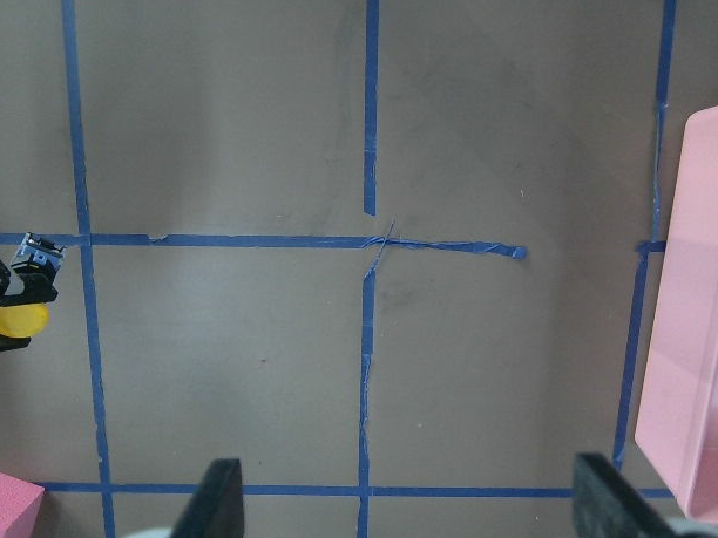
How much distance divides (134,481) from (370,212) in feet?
1.096

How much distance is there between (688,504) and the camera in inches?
15.57

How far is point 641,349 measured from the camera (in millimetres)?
481

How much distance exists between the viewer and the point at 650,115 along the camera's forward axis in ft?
1.454

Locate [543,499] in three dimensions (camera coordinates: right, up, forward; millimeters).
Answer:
(174, -218, 510)

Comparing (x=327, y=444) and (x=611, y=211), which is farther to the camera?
(x=327, y=444)

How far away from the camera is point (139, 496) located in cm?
51.3

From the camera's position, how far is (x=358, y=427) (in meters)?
0.498

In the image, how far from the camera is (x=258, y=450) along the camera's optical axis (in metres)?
0.503

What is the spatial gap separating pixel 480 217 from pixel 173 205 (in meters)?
0.260

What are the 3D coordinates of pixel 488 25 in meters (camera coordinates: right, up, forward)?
(0.103, 0.193, 0.431)

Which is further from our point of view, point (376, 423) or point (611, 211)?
point (376, 423)

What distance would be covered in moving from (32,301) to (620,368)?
471 millimetres

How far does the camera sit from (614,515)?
0.120 m

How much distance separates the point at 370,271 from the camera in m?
0.470

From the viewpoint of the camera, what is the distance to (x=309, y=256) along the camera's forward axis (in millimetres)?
468

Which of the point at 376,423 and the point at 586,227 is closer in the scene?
the point at 586,227

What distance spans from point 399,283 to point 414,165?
0.100 metres

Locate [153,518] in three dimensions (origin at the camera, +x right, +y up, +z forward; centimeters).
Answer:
(-19.6, -23.8, 51.7)

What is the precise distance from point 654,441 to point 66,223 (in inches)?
20.91

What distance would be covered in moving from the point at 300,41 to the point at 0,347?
31.0cm
